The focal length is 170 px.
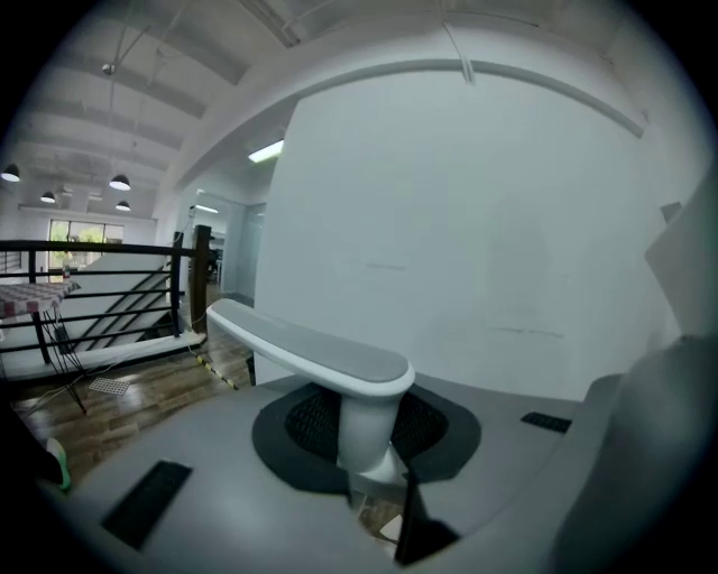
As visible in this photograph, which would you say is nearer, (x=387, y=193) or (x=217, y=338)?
(x=387, y=193)

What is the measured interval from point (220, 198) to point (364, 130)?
13.121ft

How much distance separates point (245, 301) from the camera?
3.289m

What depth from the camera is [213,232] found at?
387.5 cm

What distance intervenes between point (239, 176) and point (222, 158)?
0.557m

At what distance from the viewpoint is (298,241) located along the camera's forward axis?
695mm

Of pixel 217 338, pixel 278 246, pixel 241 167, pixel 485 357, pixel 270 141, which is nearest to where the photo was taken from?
pixel 485 357

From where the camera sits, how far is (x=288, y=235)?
0.716m

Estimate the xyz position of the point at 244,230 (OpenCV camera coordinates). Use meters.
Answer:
(-2.820, -1.347, 3.522)

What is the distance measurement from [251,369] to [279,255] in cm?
80.8

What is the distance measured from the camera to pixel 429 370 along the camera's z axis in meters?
0.521

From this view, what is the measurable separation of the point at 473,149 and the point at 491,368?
0.753m

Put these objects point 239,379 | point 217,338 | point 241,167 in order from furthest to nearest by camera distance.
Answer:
point 241,167 > point 217,338 > point 239,379

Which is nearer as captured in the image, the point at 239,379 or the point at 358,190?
the point at 358,190

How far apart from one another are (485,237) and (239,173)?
14.908ft

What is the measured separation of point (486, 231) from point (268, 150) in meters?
3.314

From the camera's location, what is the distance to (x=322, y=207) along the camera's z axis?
648 millimetres

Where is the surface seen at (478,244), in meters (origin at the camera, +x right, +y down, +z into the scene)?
(0.365, -0.127, 0.457)

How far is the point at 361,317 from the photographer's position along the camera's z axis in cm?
60.5

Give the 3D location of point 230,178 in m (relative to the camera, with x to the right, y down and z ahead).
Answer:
(-2.819, -2.329, 2.771)

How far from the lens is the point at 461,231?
47.3cm

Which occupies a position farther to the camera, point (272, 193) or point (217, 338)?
point (217, 338)

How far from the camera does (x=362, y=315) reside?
603mm
